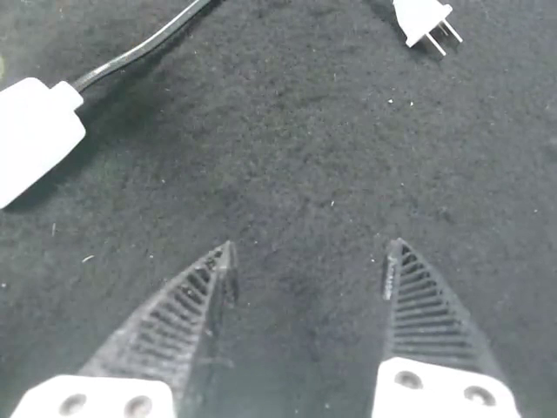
From this vantage point, how far off is the socket @ <35, 131>?
Seen from the camera, the socket @ <35, 131> lies at a depth of 162 millimeters.
What's the camera depth reading for the plug @ <424, 18>?
The estimated depth of the plug @ <424, 18> from the camera is 191 millimeters.
Which is at a greater distance from the camera, the spot at pixel <388, 30> or the spot at pixel <351, 216>?
Of the pair the spot at pixel <388, 30> and the spot at pixel <351, 216>, the one farther out is the spot at pixel <388, 30>.
Compare the depth of the spot at pixel <279, 216> and the spot at pixel <406, 259>. Which is farther?
Out of the spot at pixel <279, 216> and the spot at pixel <406, 259>, the one further from the camera is the spot at pixel <279, 216>.
the spot at pixel <147, 369> vs the spot at pixel <115, 209>, which is further away
Between the spot at pixel <147, 369> and the spot at pixel <115, 209>, the one lying at greater depth is the spot at pixel <115, 209>.
What's the spatial distance between the socket @ <35, 131> and the plug @ <424, 18>?
The vector from the socket @ <35, 131> to the plug @ <424, 18> has a length of 182 millimeters.
Roughly how far is the spot at pixel <388, 30> from the spot at pixel <147, 369> in the actual scene?
The spot at pixel <388, 30> and the spot at pixel <147, 369> sit about 188 millimeters from each other.
